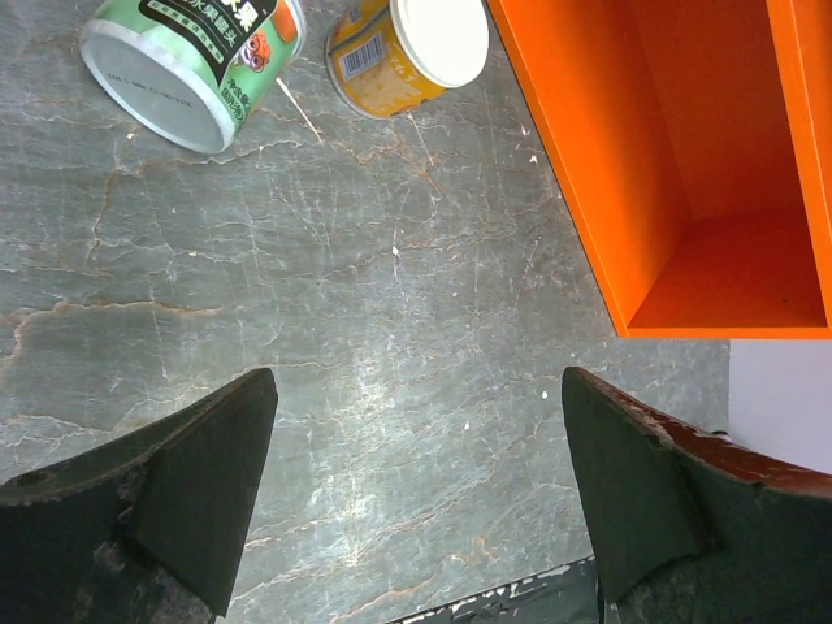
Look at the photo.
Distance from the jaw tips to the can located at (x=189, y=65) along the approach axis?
Approx. 11.1 centimeters

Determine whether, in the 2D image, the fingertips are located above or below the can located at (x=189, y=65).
Below

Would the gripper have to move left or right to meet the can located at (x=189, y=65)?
Left

